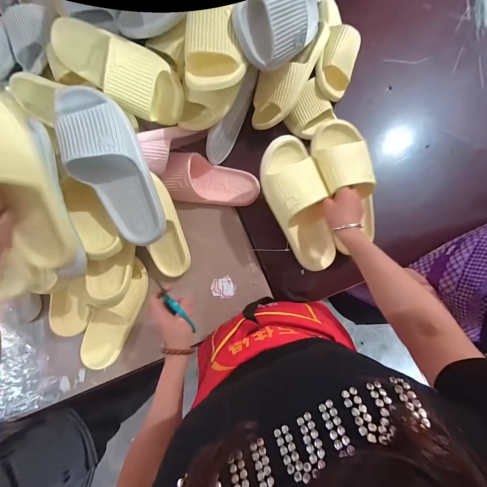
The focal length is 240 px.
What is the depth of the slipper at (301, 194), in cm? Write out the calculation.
Edges: (271, 143), (331, 264)
Real size parallel to the image plane ≈ 26.1 cm
Apparent size = sqrt((331 - 271)^2 + (264 - 143)^2) = 135 px
Depth = focal length * real size / apparent size = 240 * 26.1 / 135 = 46.4 cm
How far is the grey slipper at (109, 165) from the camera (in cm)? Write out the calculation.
Edges: (77, 86), (136, 245)
Real size parallel to the image plane ≈ 29.0 cm
Apparent size = sqrt((136 - 77)^2 + (245 - 86)^2) = 170 px
Depth = focal length * real size / apparent size = 240 * 29.0 / 170 = 40.9 cm
